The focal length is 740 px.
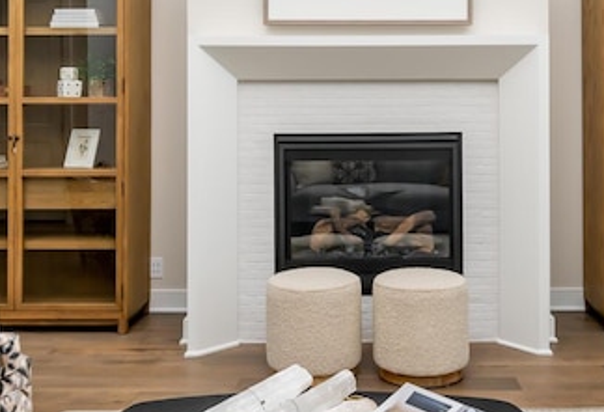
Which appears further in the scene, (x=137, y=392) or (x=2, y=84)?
(x=2, y=84)

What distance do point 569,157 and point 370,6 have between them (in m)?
1.47

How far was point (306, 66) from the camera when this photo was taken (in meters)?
3.52

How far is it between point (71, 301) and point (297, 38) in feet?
5.85

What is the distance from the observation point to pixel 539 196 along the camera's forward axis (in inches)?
131

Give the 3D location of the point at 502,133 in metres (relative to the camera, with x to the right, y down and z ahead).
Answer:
(0.98, -0.35, 3.52)

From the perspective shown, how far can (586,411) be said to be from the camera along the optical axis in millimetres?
2720

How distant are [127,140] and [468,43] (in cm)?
177

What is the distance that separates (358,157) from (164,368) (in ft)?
4.25

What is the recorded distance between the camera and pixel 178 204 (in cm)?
423

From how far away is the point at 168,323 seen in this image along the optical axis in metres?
4.07

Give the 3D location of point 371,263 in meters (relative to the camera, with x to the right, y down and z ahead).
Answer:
(0.35, 0.28, 3.63)

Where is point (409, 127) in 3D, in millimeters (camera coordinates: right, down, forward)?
(534, -389, 3614)

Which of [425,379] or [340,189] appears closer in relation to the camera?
[425,379]

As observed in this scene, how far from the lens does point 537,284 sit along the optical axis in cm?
337

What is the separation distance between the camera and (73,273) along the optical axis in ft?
13.1

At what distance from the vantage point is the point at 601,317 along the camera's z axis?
3.75 metres

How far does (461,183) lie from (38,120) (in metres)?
2.16

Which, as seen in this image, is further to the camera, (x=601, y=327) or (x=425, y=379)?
(x=601, y=327)

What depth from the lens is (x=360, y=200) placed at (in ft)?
12.1

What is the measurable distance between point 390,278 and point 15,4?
231 cm
